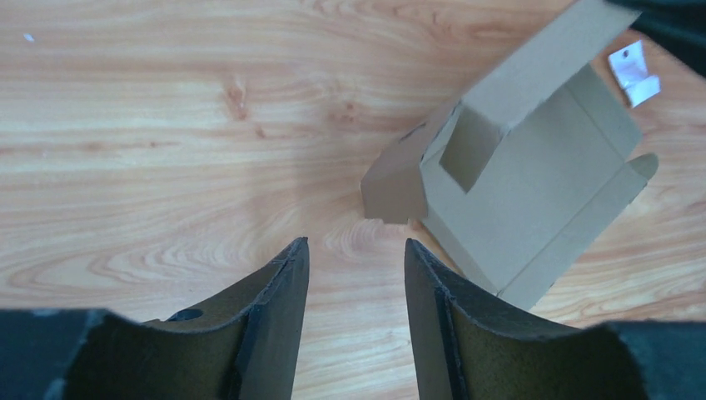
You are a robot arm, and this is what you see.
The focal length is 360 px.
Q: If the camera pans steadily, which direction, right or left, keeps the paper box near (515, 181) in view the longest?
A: Right.
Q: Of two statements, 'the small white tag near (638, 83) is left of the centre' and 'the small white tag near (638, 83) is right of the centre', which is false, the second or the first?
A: The first.
